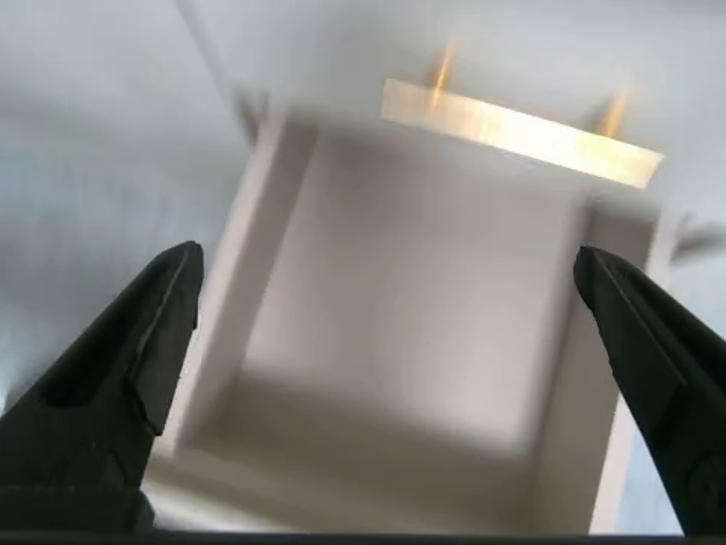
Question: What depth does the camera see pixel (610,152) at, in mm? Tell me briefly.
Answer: Looking through the camera, pixel (610,152) is about 263 millimeters away.

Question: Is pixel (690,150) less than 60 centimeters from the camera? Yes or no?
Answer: Yes.

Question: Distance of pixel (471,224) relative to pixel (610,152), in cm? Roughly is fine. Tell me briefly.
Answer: The estimated distance from pixel (471,224) to pixel (610,152) is 27 centimeters.

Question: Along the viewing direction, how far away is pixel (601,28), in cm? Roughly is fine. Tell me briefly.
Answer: The range from the camera to pixel (601,28) is 19 centimeters.

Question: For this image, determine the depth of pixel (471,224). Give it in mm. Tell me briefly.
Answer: Relative to the camera, pixel (471,224) sits at a depth of 538 millimeters.

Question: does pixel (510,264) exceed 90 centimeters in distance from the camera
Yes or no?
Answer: No.

